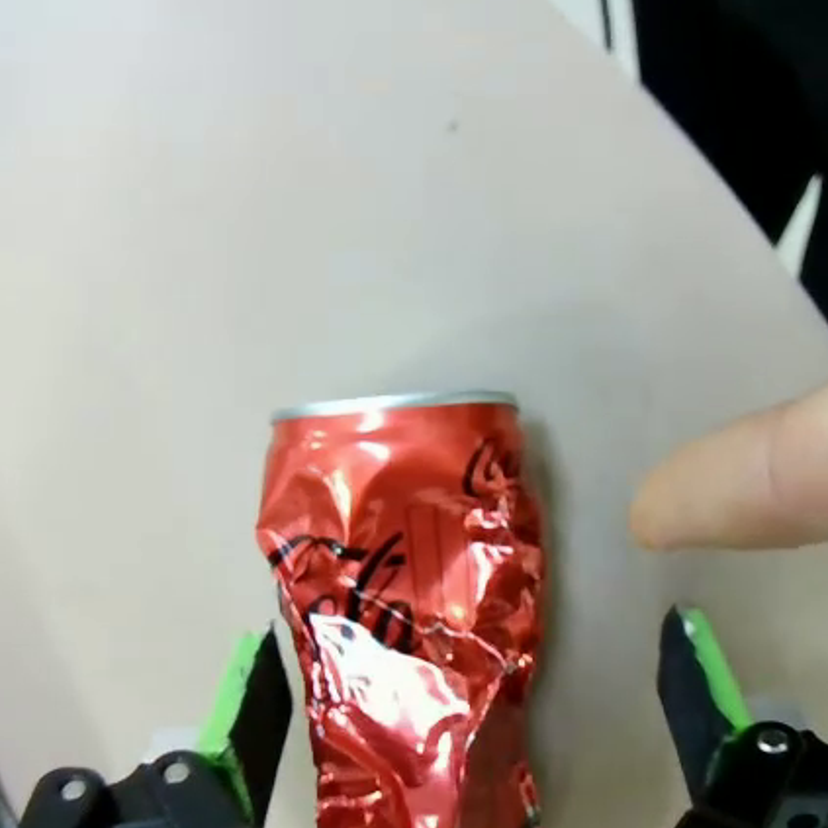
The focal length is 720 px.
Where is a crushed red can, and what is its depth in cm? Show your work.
Location: (406, 596)
Endpoints: (296, 652), (544, 625)
Size in pixels = √((544 − 296)² + (652 − 625)²) = 249 px
Physical size ≈ 4.6 cm
Distance from the camera = focal length × physical size ÷ size in pixels = 720 × 4.6 ÷ 249 = 13.3 cm
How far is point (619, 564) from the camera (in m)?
0.157
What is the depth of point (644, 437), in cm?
15.8
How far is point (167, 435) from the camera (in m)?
0.180
